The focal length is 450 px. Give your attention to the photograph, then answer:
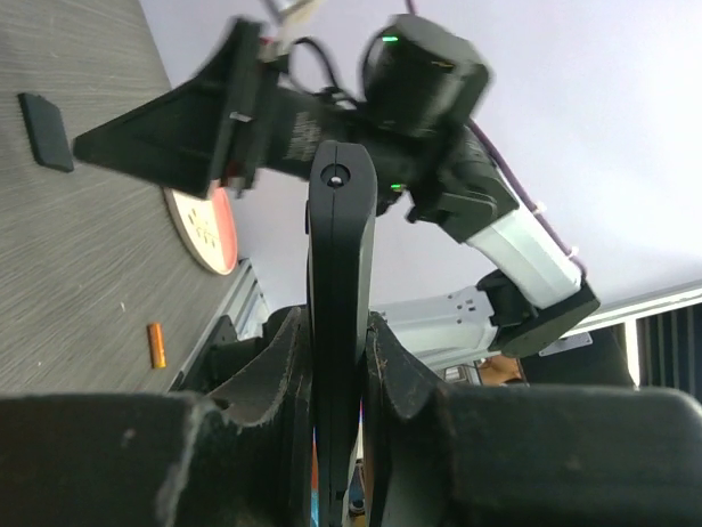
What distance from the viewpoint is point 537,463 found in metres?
0.031

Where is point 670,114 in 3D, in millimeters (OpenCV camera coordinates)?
(541, -252, 752)

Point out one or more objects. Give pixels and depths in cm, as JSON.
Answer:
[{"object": "back cover", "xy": [45, 130], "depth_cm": 34.7}]

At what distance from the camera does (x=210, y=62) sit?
0.233 meters

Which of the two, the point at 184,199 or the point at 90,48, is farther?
the point at 184,199

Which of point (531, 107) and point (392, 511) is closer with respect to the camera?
point (392, 511)

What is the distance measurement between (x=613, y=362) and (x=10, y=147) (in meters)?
1.106

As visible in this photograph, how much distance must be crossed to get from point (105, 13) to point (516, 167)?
2.116 feet

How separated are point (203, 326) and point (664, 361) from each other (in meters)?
3.455

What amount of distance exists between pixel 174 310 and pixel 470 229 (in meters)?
0.329

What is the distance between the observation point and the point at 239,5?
0.661 meters

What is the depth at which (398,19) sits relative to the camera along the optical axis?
0.830 ft

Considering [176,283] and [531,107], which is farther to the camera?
[531,107]

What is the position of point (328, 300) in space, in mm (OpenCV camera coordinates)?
(-5, 7, 91)

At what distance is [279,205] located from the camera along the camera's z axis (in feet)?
2.571

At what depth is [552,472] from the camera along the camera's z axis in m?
0.031

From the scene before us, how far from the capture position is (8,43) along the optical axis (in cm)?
34.0

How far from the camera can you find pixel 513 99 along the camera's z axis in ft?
2.416
